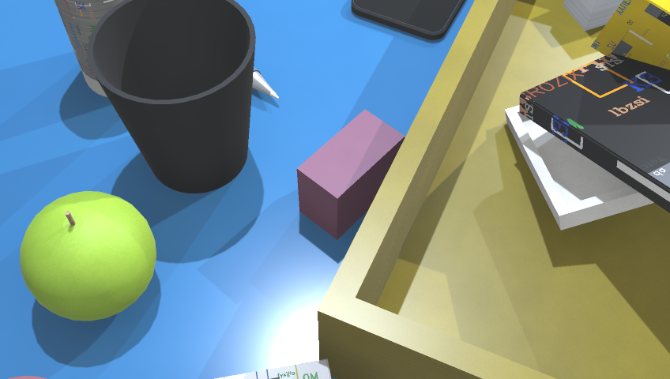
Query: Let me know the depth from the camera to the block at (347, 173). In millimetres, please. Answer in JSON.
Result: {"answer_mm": 431}
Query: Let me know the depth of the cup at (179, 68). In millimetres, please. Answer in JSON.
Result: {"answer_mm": 478}
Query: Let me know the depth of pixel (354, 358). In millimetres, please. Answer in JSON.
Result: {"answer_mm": 375}
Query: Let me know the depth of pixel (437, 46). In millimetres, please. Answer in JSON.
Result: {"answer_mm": 552}
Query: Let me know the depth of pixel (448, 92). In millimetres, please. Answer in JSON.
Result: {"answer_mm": 426}
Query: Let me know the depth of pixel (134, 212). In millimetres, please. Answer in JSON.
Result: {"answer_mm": 411}
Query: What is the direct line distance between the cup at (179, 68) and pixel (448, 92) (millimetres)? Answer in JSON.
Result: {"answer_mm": 171}
